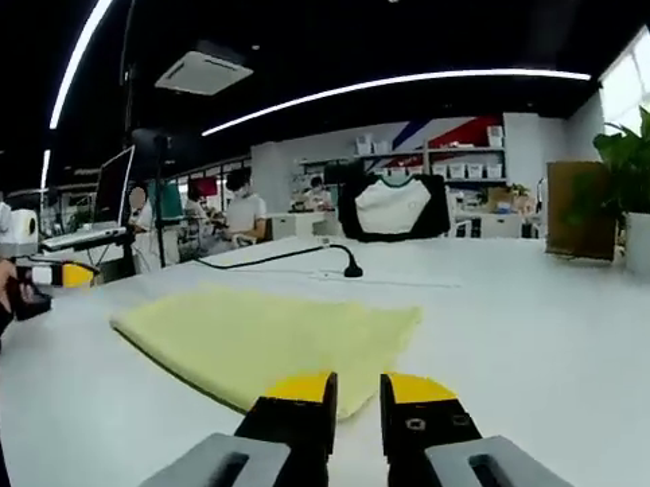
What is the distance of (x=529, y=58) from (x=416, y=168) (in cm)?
286.1

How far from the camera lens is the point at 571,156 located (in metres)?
3.334

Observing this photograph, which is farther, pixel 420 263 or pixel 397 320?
pixel 420 263

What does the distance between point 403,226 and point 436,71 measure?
309.3cm

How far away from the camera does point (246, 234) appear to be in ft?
8.024

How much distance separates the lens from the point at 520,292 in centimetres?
35.7

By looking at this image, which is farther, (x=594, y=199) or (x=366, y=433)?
(x=594, y=199)

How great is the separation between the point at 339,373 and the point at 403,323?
12.5 centimetres

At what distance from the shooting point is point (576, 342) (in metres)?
0.191

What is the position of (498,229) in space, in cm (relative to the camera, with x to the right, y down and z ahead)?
(167.8, -14.0, 238.9)

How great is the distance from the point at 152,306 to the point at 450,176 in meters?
4.948

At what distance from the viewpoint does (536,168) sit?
369.5 centimetres

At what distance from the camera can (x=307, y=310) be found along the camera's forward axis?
372mm

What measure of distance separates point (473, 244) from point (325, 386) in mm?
856

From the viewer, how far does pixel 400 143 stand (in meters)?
4.954

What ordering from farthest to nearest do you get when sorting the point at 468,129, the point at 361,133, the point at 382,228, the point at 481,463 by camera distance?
the point at 361,133
the point at 468,129
the point at 382,228
the point at 481,463

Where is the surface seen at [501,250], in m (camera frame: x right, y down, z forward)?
(0.484, 0.021, 0.676)

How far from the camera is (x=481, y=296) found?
0.368 metres

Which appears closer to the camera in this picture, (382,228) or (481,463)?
(481,463)

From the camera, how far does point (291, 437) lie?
0.066m

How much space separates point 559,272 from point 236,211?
252.6cm

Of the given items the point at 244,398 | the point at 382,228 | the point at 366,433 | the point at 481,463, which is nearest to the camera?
the point at 481,463

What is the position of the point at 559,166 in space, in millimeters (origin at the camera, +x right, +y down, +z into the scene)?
(617, -212, 545)
